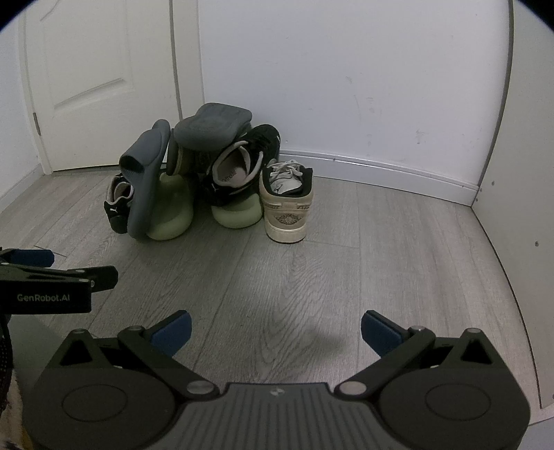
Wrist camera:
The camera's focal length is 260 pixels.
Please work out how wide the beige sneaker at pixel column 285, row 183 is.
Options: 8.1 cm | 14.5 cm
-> 8.1 cm
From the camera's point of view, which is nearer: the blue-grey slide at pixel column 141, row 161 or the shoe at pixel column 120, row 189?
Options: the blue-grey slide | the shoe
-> the blue-grey slide
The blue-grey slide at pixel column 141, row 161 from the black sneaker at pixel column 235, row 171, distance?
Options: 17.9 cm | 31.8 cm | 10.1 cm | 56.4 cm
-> 17.9 cm
